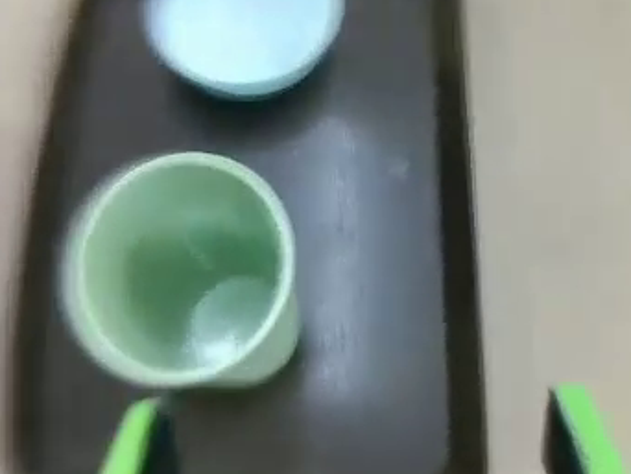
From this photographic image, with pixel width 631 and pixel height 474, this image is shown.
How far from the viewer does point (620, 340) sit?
1.295 feet

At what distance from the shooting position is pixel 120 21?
18.76 inches

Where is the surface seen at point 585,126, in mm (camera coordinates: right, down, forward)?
(189, -78, 439)

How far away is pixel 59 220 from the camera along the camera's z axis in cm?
43.1

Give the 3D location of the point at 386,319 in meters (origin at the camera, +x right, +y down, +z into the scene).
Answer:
(0.043, 0.051, 0.403)

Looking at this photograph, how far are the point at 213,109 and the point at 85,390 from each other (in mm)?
203

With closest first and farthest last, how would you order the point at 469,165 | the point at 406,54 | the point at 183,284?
the point at 183,284 < the point at 469,165 < the point at 406,54

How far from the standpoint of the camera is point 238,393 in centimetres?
39.7

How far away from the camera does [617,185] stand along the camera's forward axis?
1.397 feet

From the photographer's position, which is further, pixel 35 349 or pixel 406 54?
pixel 406 54

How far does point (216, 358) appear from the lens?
398 millimetres

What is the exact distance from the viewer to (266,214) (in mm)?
273

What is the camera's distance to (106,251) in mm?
276

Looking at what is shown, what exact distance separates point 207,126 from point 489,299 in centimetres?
21.8

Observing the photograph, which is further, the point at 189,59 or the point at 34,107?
the point at 34,107

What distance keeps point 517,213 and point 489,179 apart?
0.095 ft

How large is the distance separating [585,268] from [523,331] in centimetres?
6.1

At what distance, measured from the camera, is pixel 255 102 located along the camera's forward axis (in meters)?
0.450

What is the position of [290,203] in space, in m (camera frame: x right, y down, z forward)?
(-0.016, -0.021, 0.429)

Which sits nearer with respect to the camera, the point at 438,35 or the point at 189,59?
the point at 189,59

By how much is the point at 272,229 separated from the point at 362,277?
0.444ft

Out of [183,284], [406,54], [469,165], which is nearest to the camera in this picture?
[183,284]

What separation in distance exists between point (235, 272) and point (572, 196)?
22.7 centimetres
